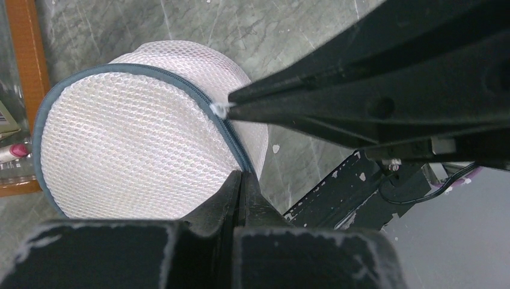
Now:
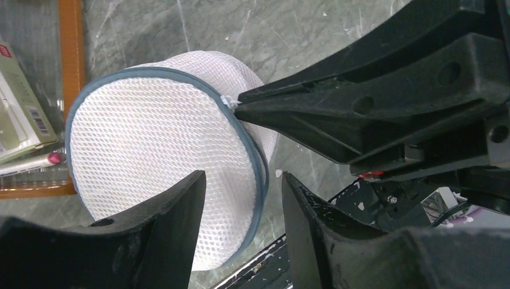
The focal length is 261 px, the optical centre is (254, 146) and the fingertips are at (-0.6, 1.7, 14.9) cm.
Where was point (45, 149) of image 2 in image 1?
[5, 141]
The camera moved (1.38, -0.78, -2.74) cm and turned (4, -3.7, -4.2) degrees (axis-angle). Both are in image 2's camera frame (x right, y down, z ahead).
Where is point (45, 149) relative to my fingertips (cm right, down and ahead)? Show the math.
In image 1: (5, 141)
Lens distortion: small
Without the rotation = (5, 141) rotated by (-4, 3.7, 4.2) degrees = (36, 142)
Disparity in x = 36 − 45 = -9 px, too small to triangulate
Depth ≈ 27.4 cm
Right of the camera ≈ -22.3 cm
Down from the camera ≈ 0.4 cm
Offset = (right, down, depth) − fingertips = (-22.3, 0.4, 27.4) − (-0.6, 1.7, 14.9) = (-21.7, -1.3, 12.5) cm
Between the fingers? no
